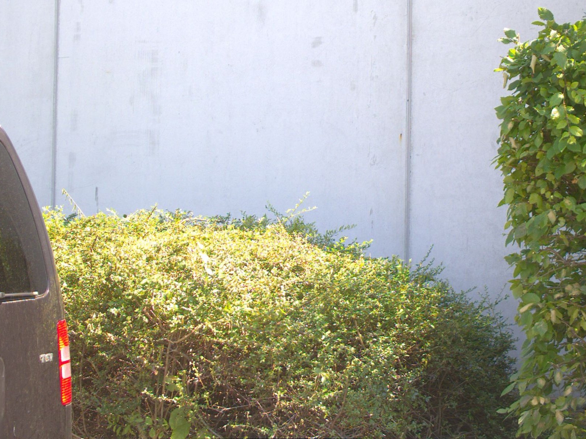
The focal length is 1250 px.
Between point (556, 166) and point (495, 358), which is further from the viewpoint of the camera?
point (495, 358)

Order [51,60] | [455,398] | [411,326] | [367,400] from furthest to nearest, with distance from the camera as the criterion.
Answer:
[51,60] > [455,398] > [411,326] > [367,400]

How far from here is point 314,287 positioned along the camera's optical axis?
5.13m

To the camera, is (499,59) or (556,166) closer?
(556,166)

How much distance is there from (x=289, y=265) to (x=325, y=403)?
84 centimetres

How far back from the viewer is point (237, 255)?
554cm

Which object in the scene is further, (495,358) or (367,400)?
(495,358)

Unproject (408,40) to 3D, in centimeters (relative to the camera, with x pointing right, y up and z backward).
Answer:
(69, 106, -746)

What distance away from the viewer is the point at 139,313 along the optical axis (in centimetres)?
527

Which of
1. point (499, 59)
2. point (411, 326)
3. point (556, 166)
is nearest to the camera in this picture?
point (556, 166)

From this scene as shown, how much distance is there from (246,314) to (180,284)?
1.08ft

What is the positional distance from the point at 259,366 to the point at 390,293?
0.68 metres

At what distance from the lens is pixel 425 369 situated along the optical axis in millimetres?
5723

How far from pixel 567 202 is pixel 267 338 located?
127cm

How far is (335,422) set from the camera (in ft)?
16.1

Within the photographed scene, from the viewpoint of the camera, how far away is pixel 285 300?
511cm

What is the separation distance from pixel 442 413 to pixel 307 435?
1195 millimetres

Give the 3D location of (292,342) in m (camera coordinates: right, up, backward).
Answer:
(0.00, -0.48, -4.95)

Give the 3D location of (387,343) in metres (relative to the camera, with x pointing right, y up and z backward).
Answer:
(0.38, -0.50, -5.06)

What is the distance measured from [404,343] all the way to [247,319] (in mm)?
671

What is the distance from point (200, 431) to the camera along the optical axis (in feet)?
16.9

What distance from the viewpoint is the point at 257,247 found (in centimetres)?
628

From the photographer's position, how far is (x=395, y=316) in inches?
208
